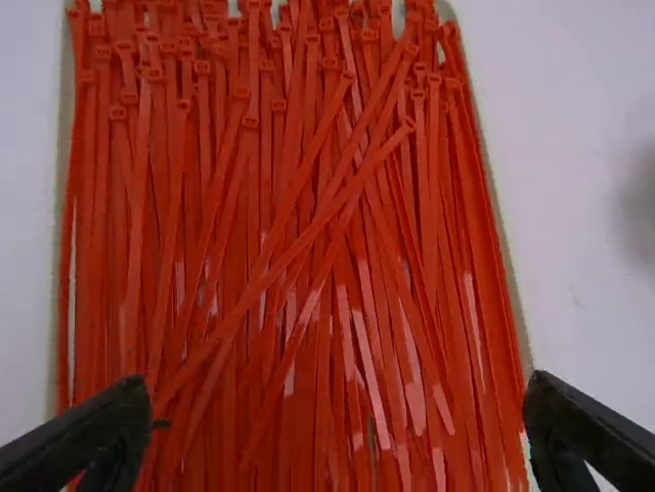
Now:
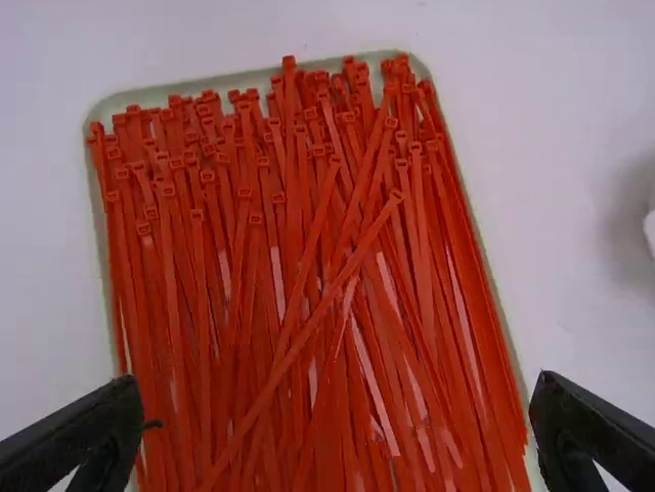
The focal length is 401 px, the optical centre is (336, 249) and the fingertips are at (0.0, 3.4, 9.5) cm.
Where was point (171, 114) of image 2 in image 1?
[171, 3]
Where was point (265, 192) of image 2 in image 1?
[265, 96]
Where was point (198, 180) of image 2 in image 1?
[190, 72]
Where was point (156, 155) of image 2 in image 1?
[145, 37]
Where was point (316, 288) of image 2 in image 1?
[308, 207]
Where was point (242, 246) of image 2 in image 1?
[229, 148]
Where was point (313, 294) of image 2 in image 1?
[304, 213]
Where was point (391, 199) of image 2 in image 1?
[403, 126]
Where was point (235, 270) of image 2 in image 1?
[218, 172]
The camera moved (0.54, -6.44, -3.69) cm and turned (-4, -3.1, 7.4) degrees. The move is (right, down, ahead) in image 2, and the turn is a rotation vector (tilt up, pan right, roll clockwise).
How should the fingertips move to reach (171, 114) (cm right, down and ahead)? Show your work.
Same point in image 1: (171, 3)
Lens distortion: small
Corrected for the turn = (171, 3) rotated by (4, 3.1, -7.4) degrees = (157, -8)
Shift in y = -8 - 114 = -122 px
Pixels from centre = -8 - 249 = -257 px
Depth = (focal length · move down - pixels from centre · move ahead) / shift = (401 · (-6.44) - (-257) · (-3.69)) / (-122) = (-2582.44 - 948.33) / (-122) = -3530.77 / (-122) = 28.9 cm
Right of the camera ≈ -12.0 cm
Down from the camera ≈ -9.9 cm
Offset = (right, down, depth) - fingertips = (-12.0, -9.9, 28.9) - (0.0, 3.4, 9.5) = (-12.0, -13.3, 19.4) cm
Would closing now pinch that exact spot? no
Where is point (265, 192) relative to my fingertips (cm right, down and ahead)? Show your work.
Same point in image 1: (265, 96)
Lens distortion: small
Corrected for the turn = (265, 96) rotated by (4, 3.1, -7.4) degrees = (264, 74)
Shift in y = 74 - 192 = -118 px
Pixels from centre = 74 - 249 = -175 px
Depth = (focal length · move down - pixels from centre · move ahead) / shift = (401 · (-6.44) - (-175) · (-3.69)) / (-118) = (-2582.44 - 645.75) / (-118) = -3228.19 / (-118) = 27.4 cm
Right of the camera = (x - centre x) · depth / focal length = (265 - 336) · 27.4 / 401 = -4.9 cm
Down from the camera = (y - centre y) · depth / focal length = (192 - 249) · 27.4 / 401 = -3.9 cm
Offset = (right, down, depth) - fingertips = (-4.9, -3.9, 27.4) - (0.0, 3.4, 9.5) = (-4.9, -7.3, 17.9) cm
Would closing now pinch that exact spot? no
